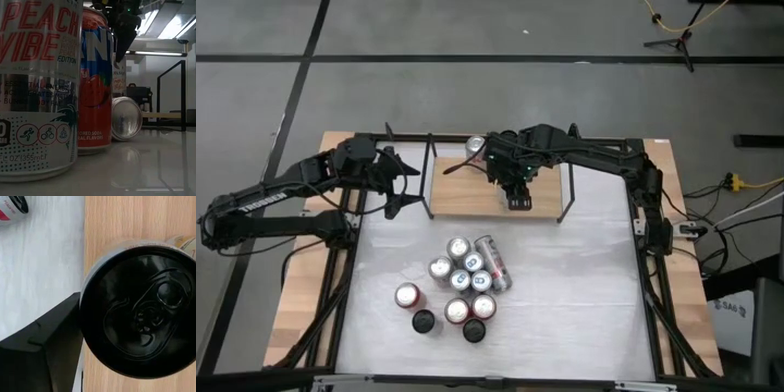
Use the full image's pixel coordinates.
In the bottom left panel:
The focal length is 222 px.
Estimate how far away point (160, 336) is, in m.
0.094
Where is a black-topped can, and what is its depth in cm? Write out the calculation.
Location: (147, 311)
Edge pixels: (140, 247), (156, 377)
Apparent span = sqrt((156 - 140)^2 + (377 - 247)^2) = 131 px
Physical span: about 5.5 cm
Distance from the camera = focal length * physical span / apparent span = 222 * 5.5 / 131 = 9.3 cm
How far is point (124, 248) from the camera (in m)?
0.091
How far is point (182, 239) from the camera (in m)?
0.227
